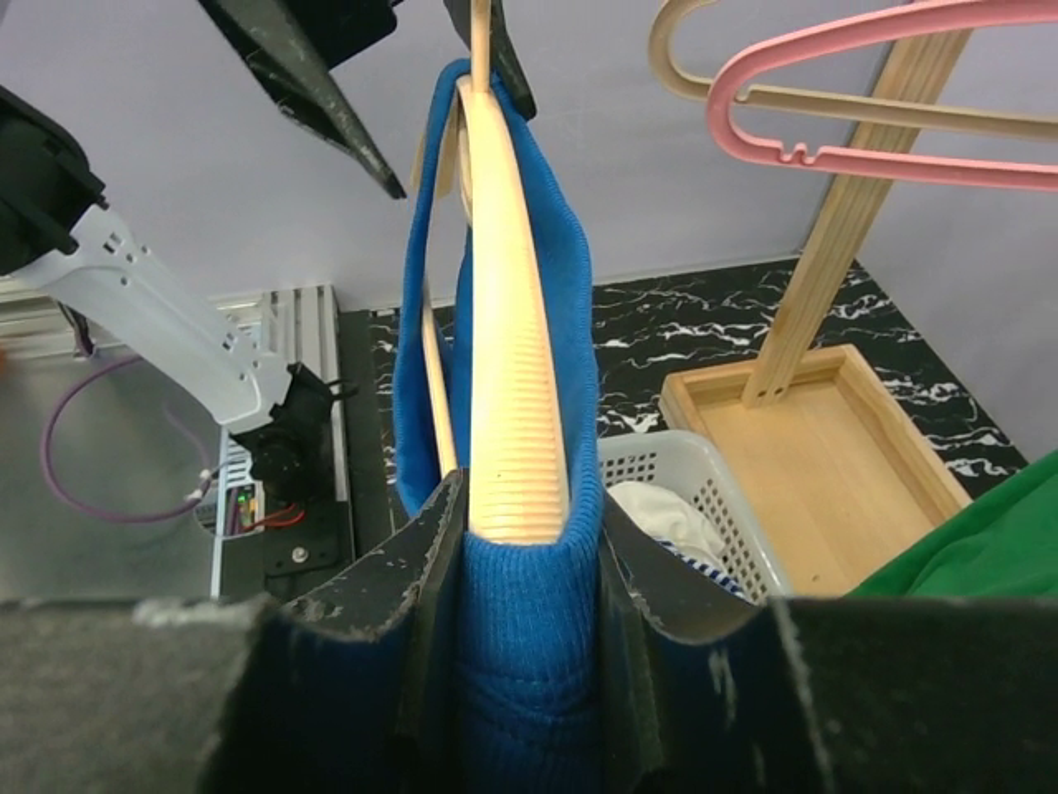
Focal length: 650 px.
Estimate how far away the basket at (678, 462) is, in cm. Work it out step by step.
True size: about 16.5 cm
Edges: (621, 435), (775, 555)
Size in the image = sqrt((775 - 621)^2 + (555 - 435)^2) = 195 px
Distance = focal length * true size / size in the image = 650 * 16.5 / 195 = 55.0 cm
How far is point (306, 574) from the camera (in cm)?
60.0
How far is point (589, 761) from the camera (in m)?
0.10
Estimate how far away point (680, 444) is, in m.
0.60
